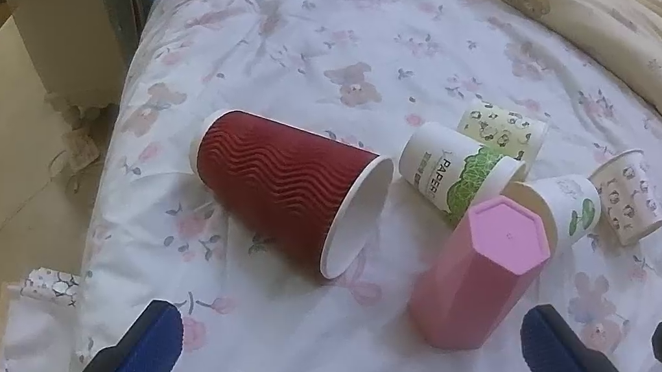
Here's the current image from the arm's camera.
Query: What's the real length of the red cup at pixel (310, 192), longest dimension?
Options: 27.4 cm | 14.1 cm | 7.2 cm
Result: 14.1 cm
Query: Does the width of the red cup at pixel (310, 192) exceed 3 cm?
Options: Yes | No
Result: Yes
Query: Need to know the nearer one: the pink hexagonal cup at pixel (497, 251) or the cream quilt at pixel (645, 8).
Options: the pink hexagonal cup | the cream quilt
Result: the pink hexagonal cup
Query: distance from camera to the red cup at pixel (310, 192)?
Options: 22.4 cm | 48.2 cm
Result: 22.4 cm
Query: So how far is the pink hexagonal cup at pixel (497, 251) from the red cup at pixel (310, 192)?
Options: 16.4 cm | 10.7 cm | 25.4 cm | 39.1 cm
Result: 10.7 cm
